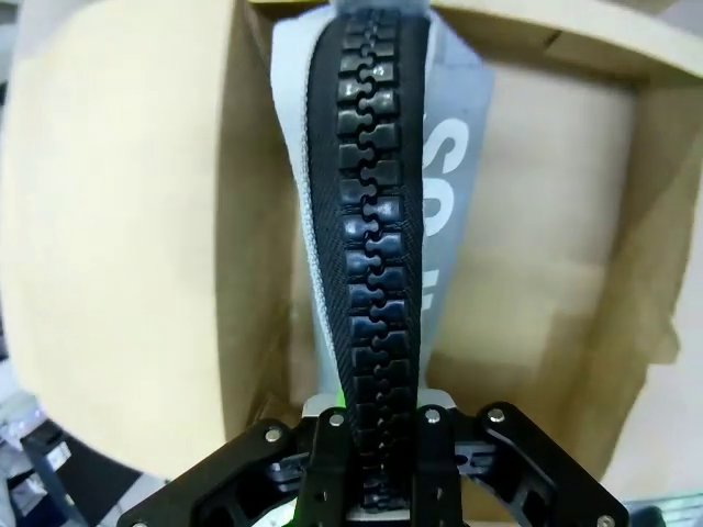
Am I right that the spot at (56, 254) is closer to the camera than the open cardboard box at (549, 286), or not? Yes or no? yes
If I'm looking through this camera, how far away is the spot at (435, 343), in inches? About 8.9 inches.
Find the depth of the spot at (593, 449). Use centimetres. It's 16.9 centimetres away.
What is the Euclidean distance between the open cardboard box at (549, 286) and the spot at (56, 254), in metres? Approximately 0.264 metres.
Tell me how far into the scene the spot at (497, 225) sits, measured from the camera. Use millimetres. Roughly 200 millimetres.
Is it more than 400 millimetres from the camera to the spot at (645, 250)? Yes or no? no
